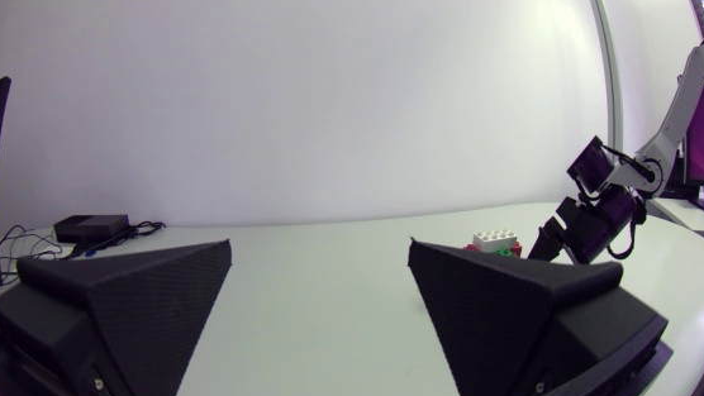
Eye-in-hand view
Please determine how far apart the spot at (394, 297) and the assembly seen at (493, 241) are. [cm] A rough figure will do.
Answer: 17 centimeters
How far do you reckon the spot at (353, 367) is from the spot at (143, 51)? [cm] A rough figure will do.
Answer: 93 centimeters
Is the spot at (143, 51) nearer to the camera than the assembly seen at (493, 241), or the other way round?
Answer: the assembly seen at (493, 241)
Looking at this photo, what's the depth of the spot at (394, 297)? [cm] A rough figure will do.
Answer: 43 centimeters
Depth estimate for the spot at (475, 98), please. [cm] A rough figure will do.
Answer: 81 centimeters
The spot at (452, 235) — depth? [cm] A rough figure will do.
Answer: 68 centimeters
How much is the distance from the spot at (452, 235) to the spot at (475, 98)? [cm] A rough figure will do.
Answer: 45 centimeters
Next: the spot at (547, 166) or the spot at (353, 367), which is closer to the camera?
Answer: the spot at (353, 367)
